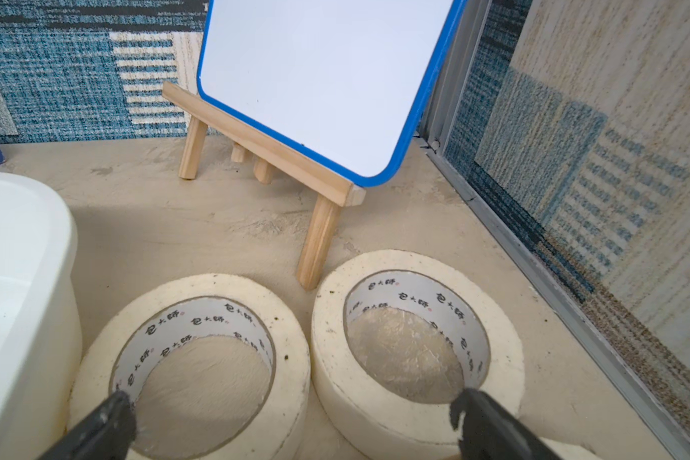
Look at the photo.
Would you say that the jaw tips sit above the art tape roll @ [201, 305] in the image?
no
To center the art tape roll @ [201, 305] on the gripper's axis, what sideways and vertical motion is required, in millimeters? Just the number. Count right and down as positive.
(-60, 47)
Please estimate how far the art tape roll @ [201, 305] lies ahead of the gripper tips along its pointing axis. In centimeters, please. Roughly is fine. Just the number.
10
